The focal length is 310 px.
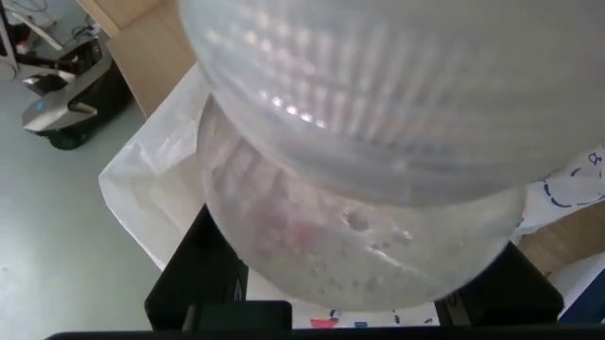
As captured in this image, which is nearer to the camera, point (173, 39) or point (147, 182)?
point (147, 182)

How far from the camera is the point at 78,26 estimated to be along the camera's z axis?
76.62 inches

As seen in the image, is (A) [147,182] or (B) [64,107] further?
(B) [64,107]

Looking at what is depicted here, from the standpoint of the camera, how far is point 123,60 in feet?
1.585

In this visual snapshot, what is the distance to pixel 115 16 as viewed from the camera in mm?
529

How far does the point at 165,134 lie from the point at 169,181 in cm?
3.5

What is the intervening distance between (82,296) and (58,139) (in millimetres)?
763

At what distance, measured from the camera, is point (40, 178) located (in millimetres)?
1490

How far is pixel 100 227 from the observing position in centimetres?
125.4

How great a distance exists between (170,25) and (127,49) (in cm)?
8.0

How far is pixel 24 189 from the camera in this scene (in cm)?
148.0

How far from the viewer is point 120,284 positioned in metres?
1.101

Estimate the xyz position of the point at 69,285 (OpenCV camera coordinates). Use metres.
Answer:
(-0.859, 0.433, 1.140)

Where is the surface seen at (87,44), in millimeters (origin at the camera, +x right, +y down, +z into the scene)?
(-1037, -604, 1492)

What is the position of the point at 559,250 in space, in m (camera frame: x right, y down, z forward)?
(0.172, 0.055, 0.205)

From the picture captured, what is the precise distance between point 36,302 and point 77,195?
1.479ft

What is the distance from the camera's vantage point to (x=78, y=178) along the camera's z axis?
1431 millimetres

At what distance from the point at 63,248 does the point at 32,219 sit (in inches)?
11.10

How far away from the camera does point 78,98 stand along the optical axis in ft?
4.450

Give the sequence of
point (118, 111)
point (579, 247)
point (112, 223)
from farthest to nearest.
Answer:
point (118, 111) → point (112, 223) → point (579, 247)

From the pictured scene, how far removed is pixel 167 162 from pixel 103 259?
47.29 inches

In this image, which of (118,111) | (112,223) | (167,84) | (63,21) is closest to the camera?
(167,84)

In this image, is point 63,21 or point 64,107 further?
point 63,21
